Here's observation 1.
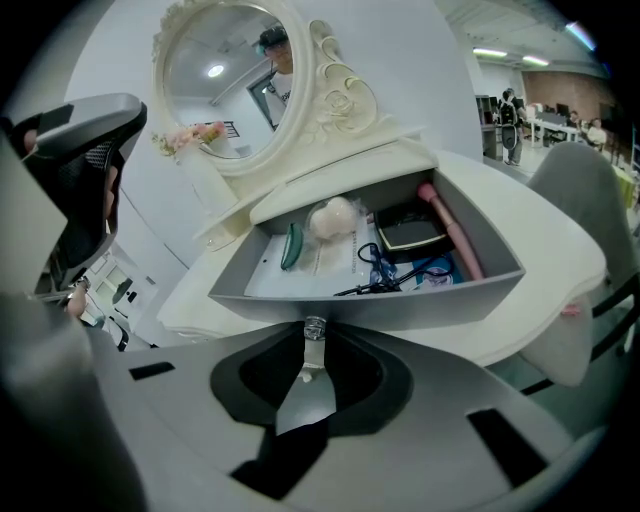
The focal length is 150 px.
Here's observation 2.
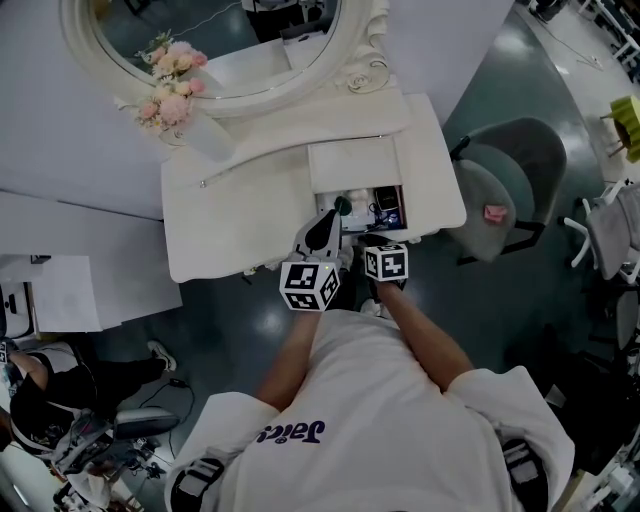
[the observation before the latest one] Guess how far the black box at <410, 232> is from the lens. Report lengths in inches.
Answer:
4.9in
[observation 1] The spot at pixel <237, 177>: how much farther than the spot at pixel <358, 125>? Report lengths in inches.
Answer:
4.7in
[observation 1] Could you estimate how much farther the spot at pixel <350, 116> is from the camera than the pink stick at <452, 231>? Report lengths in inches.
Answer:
7.4in
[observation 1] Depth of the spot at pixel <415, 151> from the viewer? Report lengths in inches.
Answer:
5.4in
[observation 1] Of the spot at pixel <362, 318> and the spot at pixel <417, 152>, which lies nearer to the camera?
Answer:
the spot at pixel <362, 318>
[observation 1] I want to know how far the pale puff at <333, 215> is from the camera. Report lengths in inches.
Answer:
6.2in
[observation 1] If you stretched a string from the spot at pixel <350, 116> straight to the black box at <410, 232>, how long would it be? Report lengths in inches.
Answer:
13.3in
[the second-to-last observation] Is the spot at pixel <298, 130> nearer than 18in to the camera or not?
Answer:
yes
